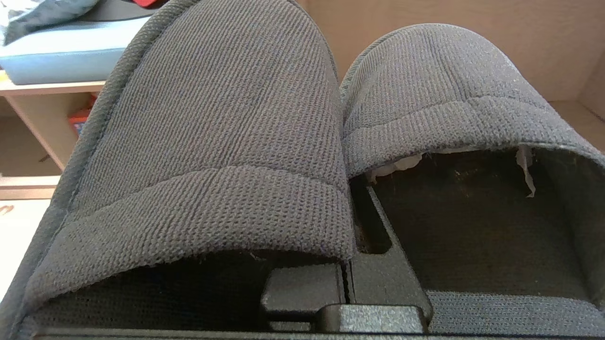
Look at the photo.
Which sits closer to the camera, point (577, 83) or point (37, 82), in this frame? Point (37, 82) is in front.
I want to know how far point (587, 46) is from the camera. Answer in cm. About 119.2 cm from the camera.
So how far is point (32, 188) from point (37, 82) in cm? approx 48.5 cm
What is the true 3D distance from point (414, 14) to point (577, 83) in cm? About 77.9 cm apart.
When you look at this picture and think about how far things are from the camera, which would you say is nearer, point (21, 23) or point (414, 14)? The nearer one is point (21, 23).
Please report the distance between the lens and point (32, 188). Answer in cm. 110.3 cm, roughly.
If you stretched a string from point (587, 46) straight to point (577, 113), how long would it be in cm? They're about 25.3 cm apart.
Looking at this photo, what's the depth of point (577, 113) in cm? 125.4 cm.
